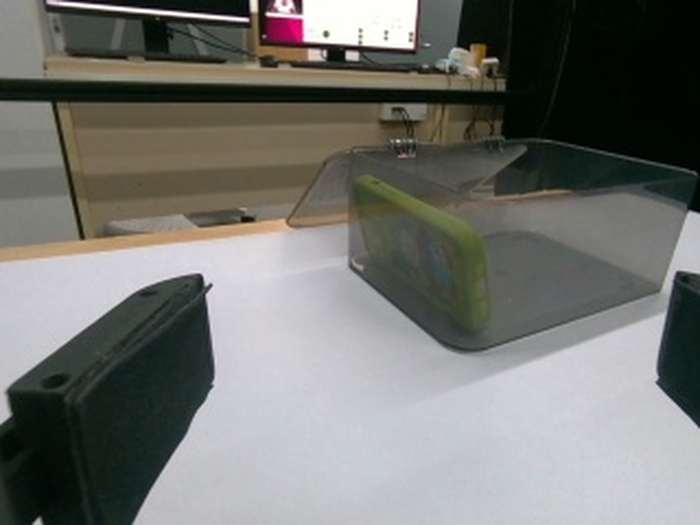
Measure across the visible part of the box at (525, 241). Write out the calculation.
True size ≈ 26.0 cm
Edges: (349, 253), (679, 232)
Size in the image = √((679 - 349)² + (253 - 232)²) = 331 px
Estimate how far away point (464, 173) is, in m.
0.46
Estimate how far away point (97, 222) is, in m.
1.34
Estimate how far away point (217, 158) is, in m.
1.42
